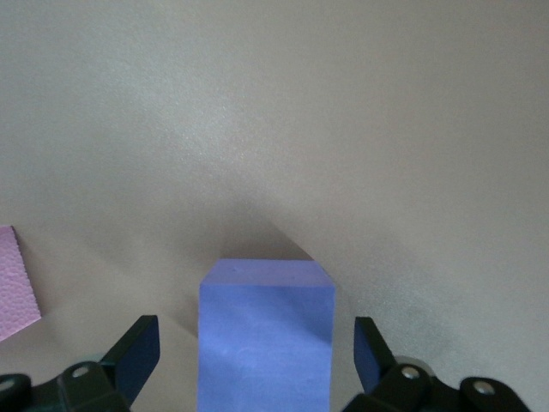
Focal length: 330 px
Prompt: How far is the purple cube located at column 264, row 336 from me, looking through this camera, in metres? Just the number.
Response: 0.148

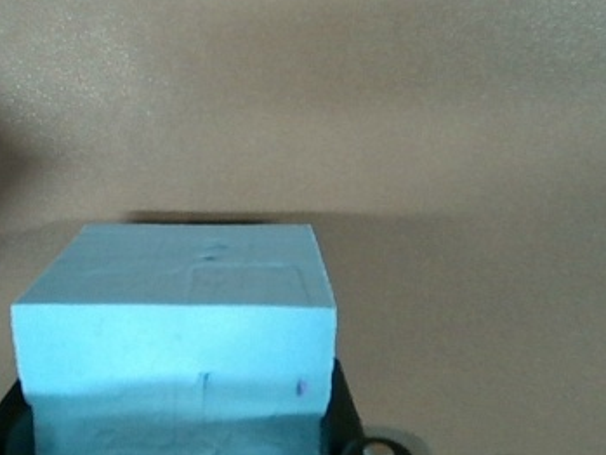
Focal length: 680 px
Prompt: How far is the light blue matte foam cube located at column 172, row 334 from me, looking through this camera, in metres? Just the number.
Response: 0.127

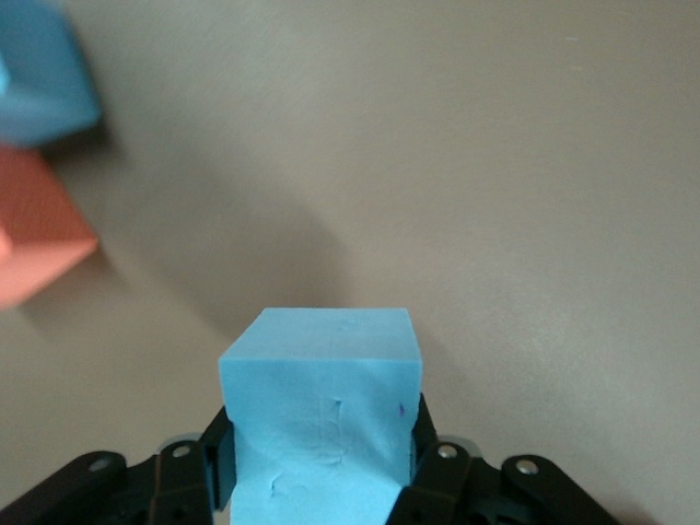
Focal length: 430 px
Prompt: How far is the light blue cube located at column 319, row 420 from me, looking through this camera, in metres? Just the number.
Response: 0.129

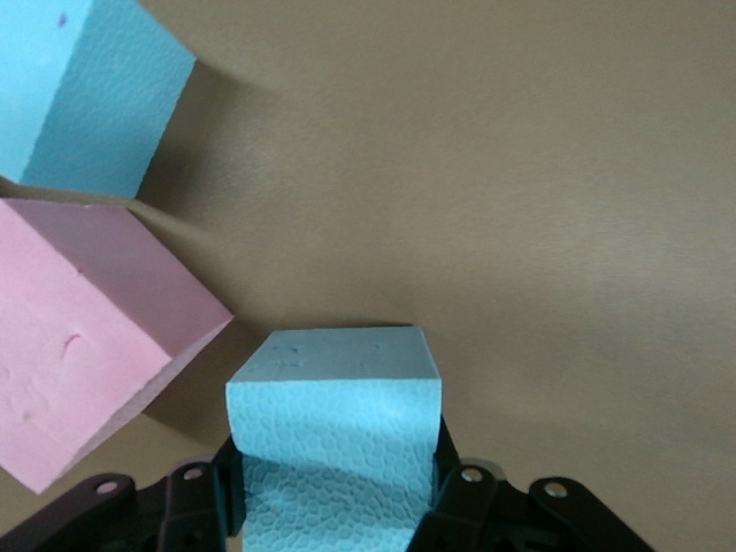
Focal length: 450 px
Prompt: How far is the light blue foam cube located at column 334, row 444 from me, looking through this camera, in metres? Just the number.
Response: 0.129

